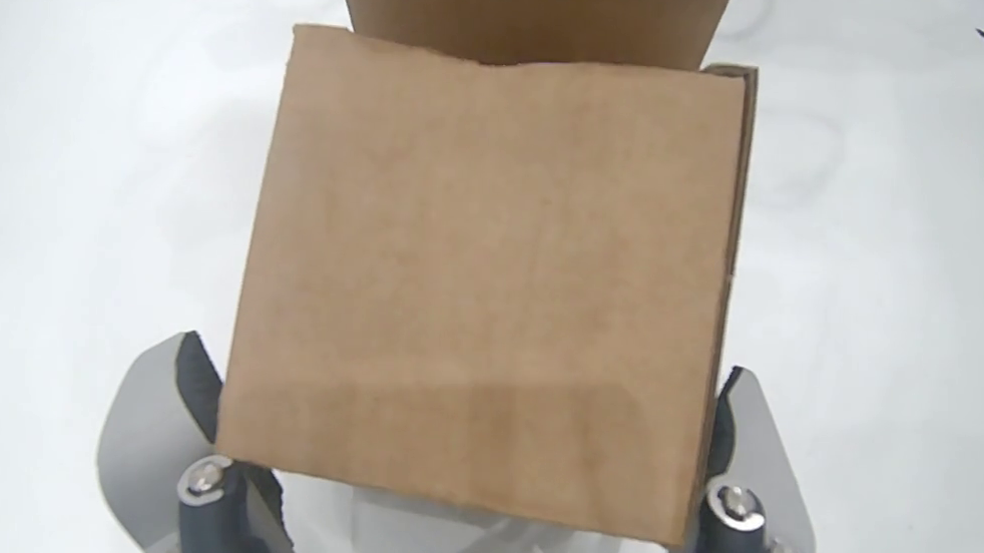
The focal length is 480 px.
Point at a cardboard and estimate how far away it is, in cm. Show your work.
Location: (486, 282)
Edges: (270, 154), (737, 235)
Size in the image = √((737 − 270)² + (235 − 154)²) = 474 px
Actual size ≈ 8.6 cm
Depth = focal length × actual size / size in the image = 480 × 8.6 / 474 = 8.7 cm
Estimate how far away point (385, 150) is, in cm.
8.8
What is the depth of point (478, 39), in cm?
9.0
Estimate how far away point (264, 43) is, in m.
0.232
